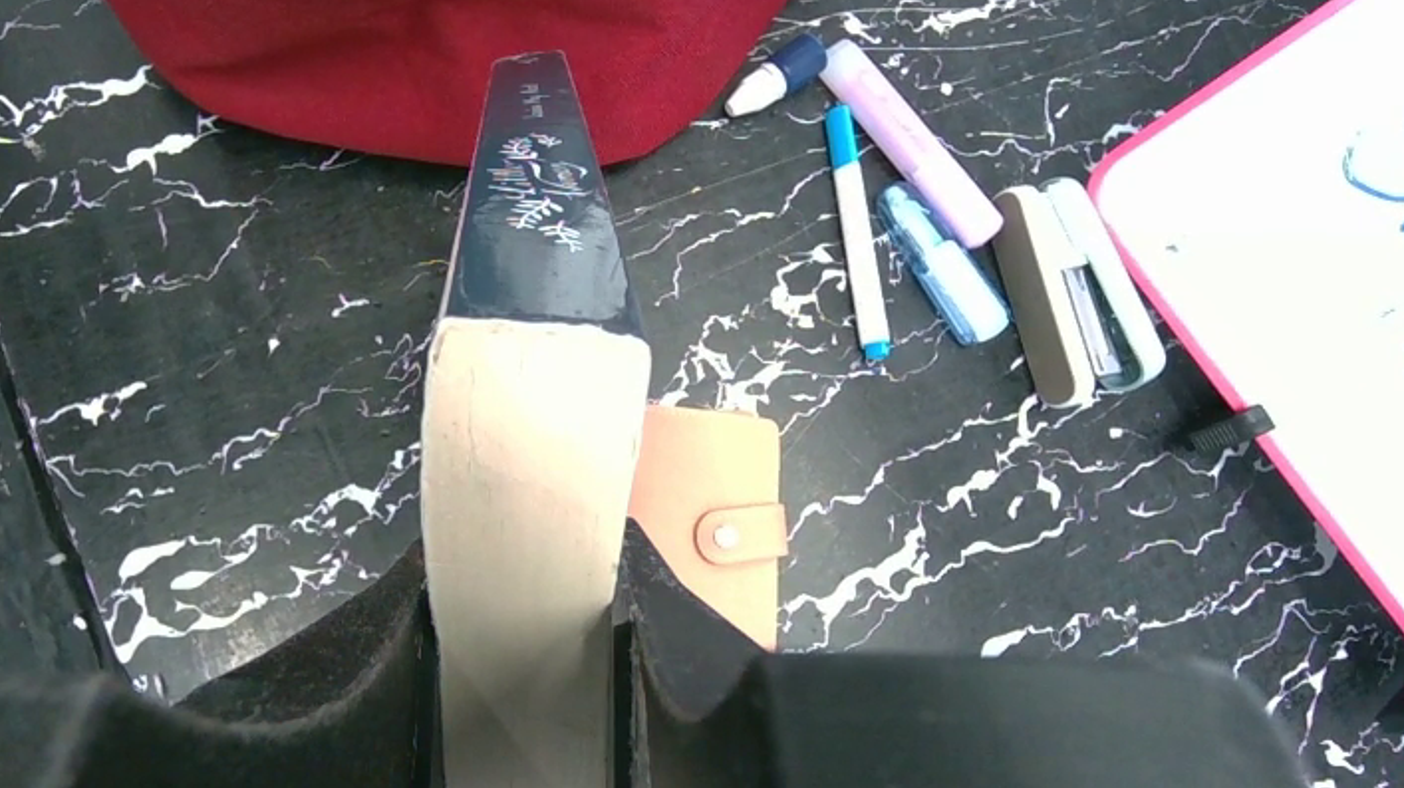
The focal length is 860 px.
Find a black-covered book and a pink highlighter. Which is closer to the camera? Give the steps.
Black-covered book: pixel (535, 392), depth ≈ 8.6 cm
Pink highlighter: pixel (850, 76), depth ≈ 40.6 cm
Depths: 8.6 < 40.6
Closer: black-covered book
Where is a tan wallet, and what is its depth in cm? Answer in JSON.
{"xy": [705, 507], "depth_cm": 35.3}
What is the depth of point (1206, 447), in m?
0.399
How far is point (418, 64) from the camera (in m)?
0.309
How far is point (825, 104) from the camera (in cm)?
41.6
